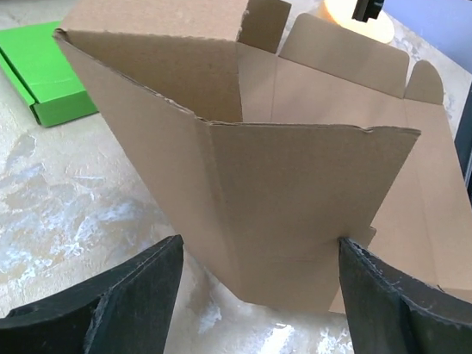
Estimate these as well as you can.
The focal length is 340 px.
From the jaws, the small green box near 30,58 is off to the left as seen in the photo.
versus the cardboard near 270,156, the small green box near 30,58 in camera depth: farther
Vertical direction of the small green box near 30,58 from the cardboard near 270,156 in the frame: up
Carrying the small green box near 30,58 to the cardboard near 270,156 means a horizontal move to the right in the frame.
